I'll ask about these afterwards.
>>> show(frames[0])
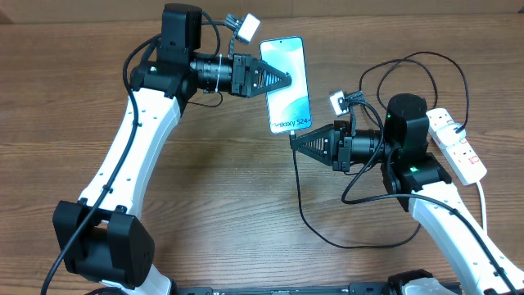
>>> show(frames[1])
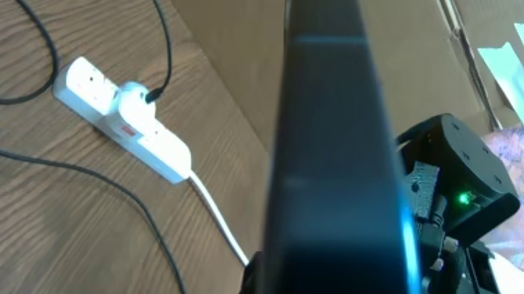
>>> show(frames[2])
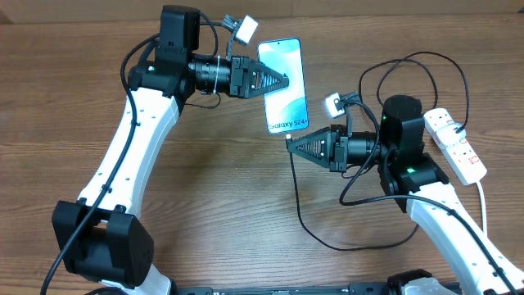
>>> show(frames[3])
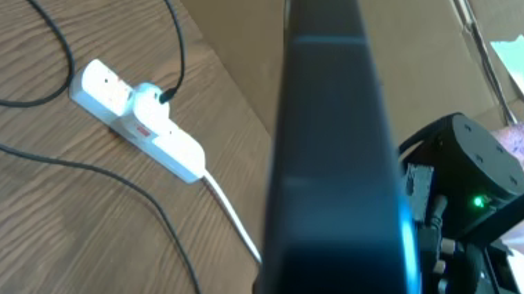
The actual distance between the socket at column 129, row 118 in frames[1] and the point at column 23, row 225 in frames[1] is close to seventeen centimetres.
